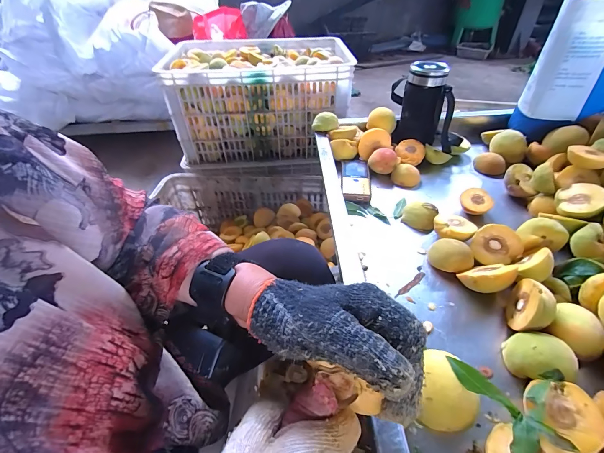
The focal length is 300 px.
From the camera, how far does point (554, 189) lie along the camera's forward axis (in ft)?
1.653

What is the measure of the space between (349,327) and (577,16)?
69.6 cm

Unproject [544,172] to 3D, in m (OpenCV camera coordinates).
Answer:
(0.417, -0.093, 0.510)

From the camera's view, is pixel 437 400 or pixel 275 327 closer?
pixel 275 327

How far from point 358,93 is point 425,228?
71.38 inches

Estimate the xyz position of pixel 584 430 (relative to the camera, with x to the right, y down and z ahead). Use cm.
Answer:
(25.1, 18.1, 26.1)

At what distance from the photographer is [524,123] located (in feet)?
2.108

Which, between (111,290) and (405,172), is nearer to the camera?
(111,290)

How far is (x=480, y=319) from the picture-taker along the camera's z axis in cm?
37.8

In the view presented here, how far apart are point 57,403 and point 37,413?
1.0 centimetres

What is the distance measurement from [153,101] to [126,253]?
135.3 cm

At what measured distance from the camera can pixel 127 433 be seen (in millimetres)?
227

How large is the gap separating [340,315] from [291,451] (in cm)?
8.5

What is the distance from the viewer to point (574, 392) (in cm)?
27.7

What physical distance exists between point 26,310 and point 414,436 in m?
0.322

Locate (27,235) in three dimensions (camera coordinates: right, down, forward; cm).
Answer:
(-15.2, 0.5, 17.3)

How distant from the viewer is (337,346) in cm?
17.8

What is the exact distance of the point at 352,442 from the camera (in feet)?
0.639

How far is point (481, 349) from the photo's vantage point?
13.70 inches

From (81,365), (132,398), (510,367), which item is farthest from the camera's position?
(510,367)

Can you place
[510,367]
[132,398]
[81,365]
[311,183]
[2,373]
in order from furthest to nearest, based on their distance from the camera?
[311,183] > [510,367] > [132,398] > [81,365] > [2,373]

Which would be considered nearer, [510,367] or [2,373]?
[2,373]

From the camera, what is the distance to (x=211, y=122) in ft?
2.706
